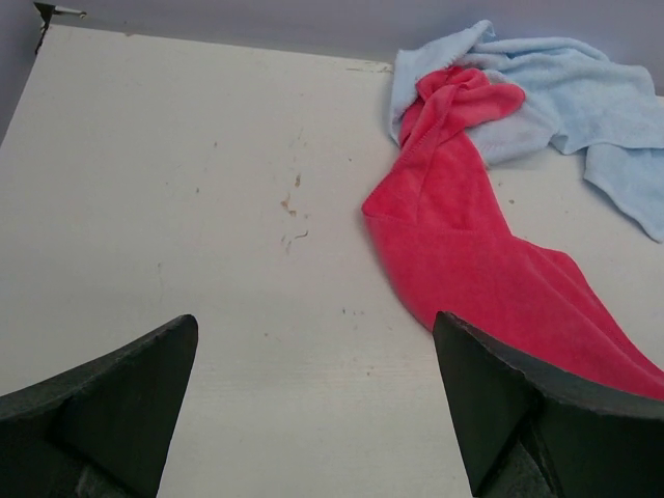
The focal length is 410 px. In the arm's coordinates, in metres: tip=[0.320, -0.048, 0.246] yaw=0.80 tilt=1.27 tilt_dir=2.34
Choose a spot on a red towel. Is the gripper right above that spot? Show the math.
Red towel: pixel (450, 253)
Going straight down, the gripper lands at: (293, 389)
Gap right in the image ≈ 0.159 m
Gap up in the image ≈ 0.138 m
Image right, in the arm's axes = (cos(yaw), sin(yaw)) = (cos(0.80), sin(0.80)) = (0.697, 0.717)
Image up, in the arm's axes = (-sin(yaw), cos(yaw)) = (-0.717, 0.697)
Move = gap right · image right + gap up · image up = 0.159 · (0.697, 0.717) + 0.138 · (-0.717, 0.697) = (0.012, 0.210) m
Goal = tip + move = (0.320, -0.048) + (0.012, 0.210) = (0.332, 0.162) m
Distance to move = √(0.012² + 0.210²) = 0.210 m
Lined up (within 0.02 m)? 0.210 ≥ 0.02, so no
